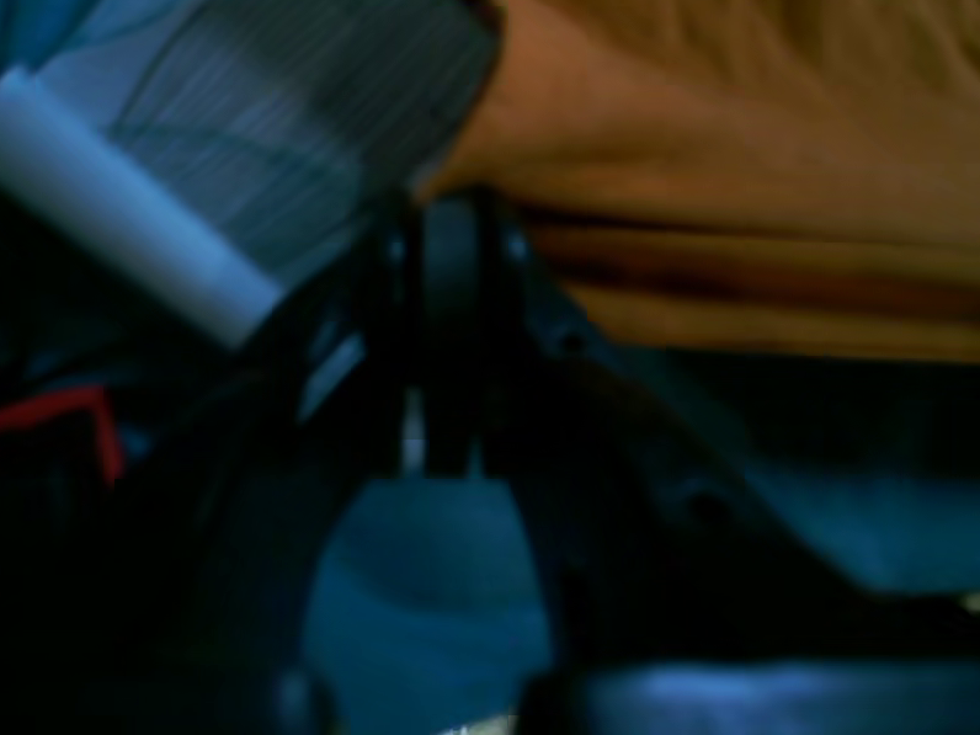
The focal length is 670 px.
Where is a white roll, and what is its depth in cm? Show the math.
Position in the image: (116, 204)
Edge pixels: (85, 250), (150, 175)
Apparent size = √((150 - 85)² + (250 - 175)²) = 99 px
Actual size ≈ 2.0 cm
Depth = focal length × actual size / apparent size = 670 × 2.0 / 99 = 13.5 cm
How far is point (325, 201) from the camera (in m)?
0.166
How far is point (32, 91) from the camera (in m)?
0.130
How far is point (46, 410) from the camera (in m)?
0.143
